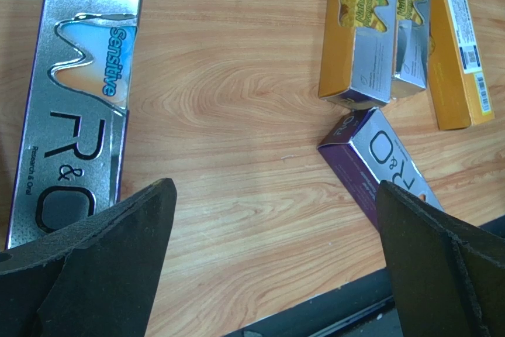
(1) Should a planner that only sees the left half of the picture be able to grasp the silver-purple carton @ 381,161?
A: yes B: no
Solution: B
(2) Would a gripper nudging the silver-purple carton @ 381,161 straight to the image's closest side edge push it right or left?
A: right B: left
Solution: A
